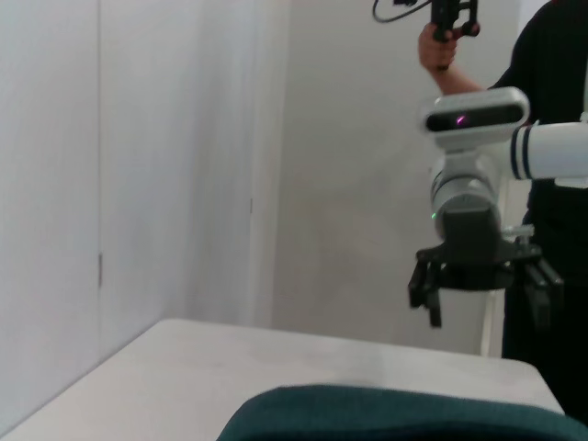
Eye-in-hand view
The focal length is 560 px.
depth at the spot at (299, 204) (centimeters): 175.7
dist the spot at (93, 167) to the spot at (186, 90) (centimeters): 30.6
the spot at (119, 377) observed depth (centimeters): 70.6
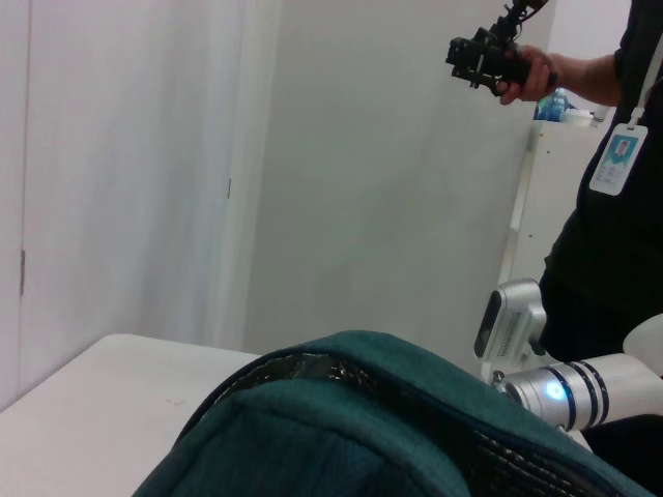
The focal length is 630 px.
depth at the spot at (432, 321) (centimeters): 171.5
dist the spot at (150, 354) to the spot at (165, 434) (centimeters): 18.8
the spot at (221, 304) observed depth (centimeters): 140.7
